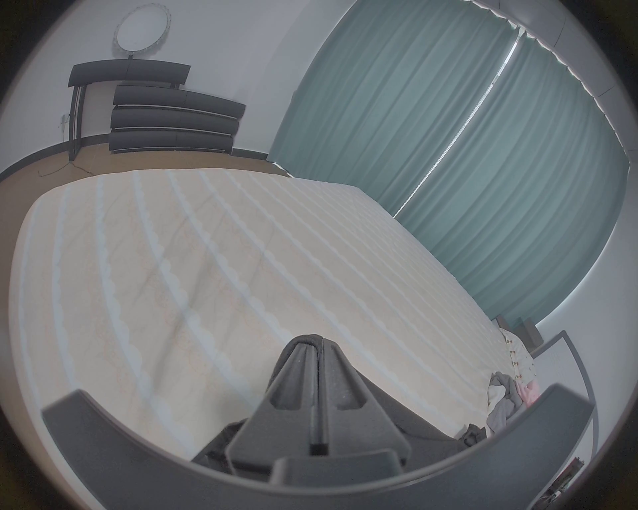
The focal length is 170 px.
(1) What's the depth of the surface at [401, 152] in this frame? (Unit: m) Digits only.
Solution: 1.164
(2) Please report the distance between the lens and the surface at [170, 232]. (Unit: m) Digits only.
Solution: 0.210
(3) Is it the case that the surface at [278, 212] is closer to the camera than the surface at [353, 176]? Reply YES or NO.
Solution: YES
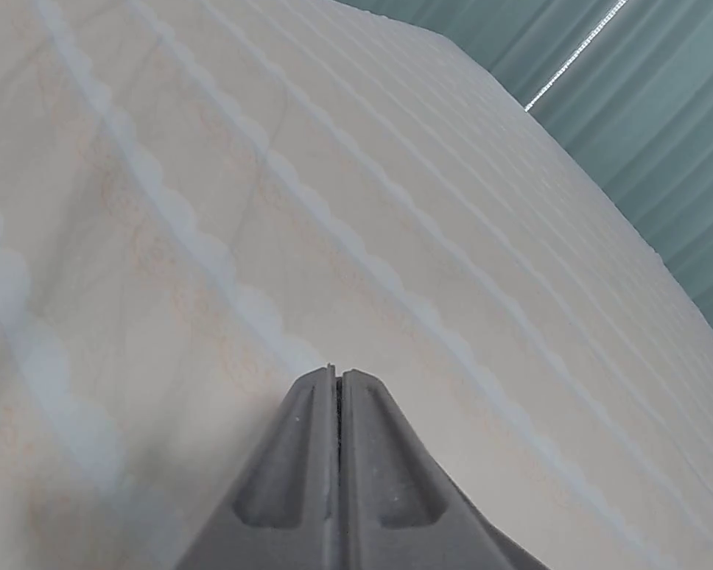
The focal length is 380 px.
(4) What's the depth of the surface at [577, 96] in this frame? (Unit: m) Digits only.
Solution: 1.097
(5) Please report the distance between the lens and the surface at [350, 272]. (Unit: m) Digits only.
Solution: 0.199
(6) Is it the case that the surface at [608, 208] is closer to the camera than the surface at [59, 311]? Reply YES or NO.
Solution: NO
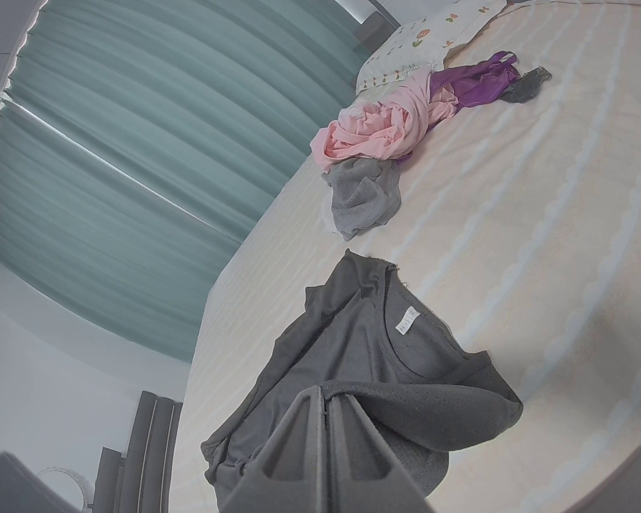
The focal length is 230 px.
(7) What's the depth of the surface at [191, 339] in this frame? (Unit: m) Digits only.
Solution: 2.064
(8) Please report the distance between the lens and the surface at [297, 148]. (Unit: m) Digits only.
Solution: 1.441
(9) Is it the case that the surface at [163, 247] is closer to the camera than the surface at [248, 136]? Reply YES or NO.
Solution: NO
